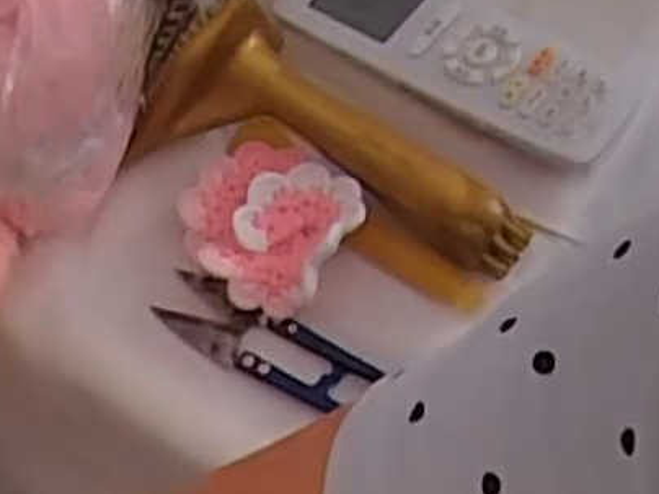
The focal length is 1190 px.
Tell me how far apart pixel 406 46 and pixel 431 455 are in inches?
10.26

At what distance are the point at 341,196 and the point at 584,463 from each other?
0.761 feet

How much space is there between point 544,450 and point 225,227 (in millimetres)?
250

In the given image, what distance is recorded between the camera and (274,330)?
17.84 inches

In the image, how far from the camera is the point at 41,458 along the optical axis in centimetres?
52.2

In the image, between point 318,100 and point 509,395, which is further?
point 318,100

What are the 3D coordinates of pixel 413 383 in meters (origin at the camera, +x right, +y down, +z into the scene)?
(0.020, 0.032, 0.282)

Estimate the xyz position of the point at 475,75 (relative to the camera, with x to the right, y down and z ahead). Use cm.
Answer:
(5.9, -6.9, 47.6)

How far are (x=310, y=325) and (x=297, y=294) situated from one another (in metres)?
0.013

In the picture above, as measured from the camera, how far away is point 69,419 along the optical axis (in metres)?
0.471

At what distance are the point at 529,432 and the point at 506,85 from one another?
0.810 feet

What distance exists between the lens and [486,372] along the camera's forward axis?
0.263 meters

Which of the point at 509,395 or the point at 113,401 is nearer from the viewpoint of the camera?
the point at 509,395

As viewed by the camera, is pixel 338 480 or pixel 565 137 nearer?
pixel 338 480

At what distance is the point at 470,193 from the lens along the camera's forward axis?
17.59 inches

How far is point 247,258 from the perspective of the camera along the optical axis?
45.3cm

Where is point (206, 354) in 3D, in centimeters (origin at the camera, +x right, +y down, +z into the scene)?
(-4.6, 4.0, 45.3)

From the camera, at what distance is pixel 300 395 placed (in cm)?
44.0

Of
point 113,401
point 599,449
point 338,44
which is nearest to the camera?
point 599,449

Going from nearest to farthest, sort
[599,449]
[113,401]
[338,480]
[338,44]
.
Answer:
[599,449] → [338,480] → [113,401] → [338,44]

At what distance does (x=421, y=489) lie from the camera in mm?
262

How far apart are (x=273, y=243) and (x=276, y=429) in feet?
0.231

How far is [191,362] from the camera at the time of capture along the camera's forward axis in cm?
45.0
